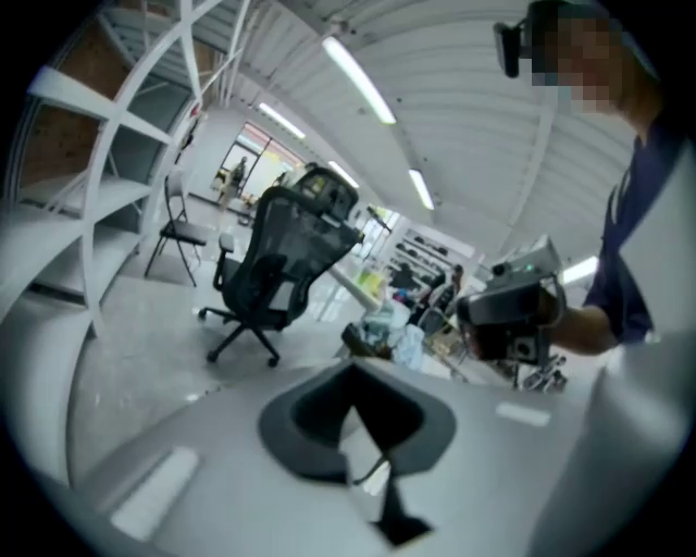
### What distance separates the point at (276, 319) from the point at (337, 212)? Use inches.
24.0 inches

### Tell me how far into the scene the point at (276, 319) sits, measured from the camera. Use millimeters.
807 millimeters

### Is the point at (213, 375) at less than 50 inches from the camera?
Yes

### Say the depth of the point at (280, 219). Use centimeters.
58.3 centimeters

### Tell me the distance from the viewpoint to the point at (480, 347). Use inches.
5.7 inches

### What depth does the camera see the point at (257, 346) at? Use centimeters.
100.8 centimeters

